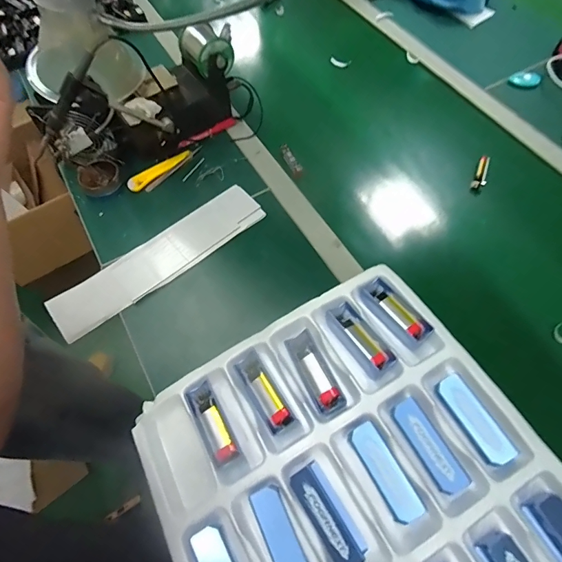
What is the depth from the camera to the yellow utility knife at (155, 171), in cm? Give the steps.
Opposite edges: (128, 188), (191, 152)
True size parallel to the image plane ≈ 12.7 cm
Size in the image = √((191 - 128)² + (188 - 152)²) = 73 px
Focal length ≈ 390 px
Distance from the camera = focal length × true size / size in the image = 390 × 12.7 / 73 = 67.8 cm
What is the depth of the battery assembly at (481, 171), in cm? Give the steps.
Opposite edges: (488, 156), (475, 191)
True size parallel to the image plane ≈ 6.4 cm
Size in the image = √((488 - 475)² + (191 - 156)²) = 37 px
Distance from the camera = focal length × true size / size in the image = 390 × 6.4 / 37 = 67.5 cm
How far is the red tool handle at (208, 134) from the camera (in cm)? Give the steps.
Opposite edges: (178, 148), (237, 119)
True size parallel to the image plane ≈ 12.1 cm
Size in the image = √((237 - 178)² + (148 - 119)²) = 66 px
Distance from the camera = focal length × true size / size in the image = 390 × 12.1 / 66 = 71.5 cm
